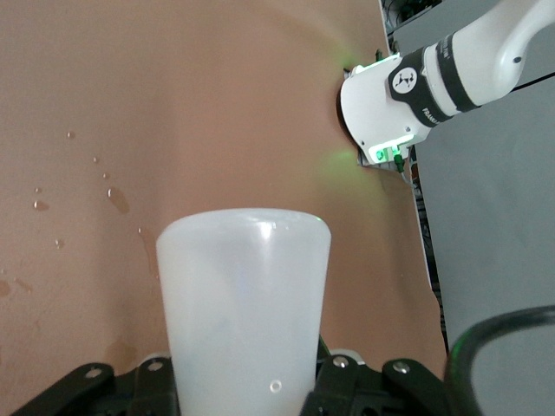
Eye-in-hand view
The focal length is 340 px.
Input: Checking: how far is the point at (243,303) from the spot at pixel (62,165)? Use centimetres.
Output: around 24.8 cm
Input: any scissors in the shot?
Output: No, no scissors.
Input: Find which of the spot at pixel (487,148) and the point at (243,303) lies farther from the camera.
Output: the spot at pixel (487,148)
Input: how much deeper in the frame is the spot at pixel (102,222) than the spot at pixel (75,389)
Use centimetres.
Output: around 18.9 cm
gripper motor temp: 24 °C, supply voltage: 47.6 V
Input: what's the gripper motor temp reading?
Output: 24 °C
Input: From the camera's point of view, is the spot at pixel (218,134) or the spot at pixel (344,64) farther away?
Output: the spot at pixel (344,64)
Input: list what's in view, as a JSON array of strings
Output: ["translucent white cup", "black gripper parts", "white device with black bands and green lights", "brown surface with droplets", "grey surface", "black cable"]
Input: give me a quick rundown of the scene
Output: A translucent white cup stands out at the bottom of the frame, with black gripper parts around it. Behind it is a brown surface with some droplets on it, next to a grey area. A white device with black bands and green lights is at the upper right, and a black cable curves in at the lower right.
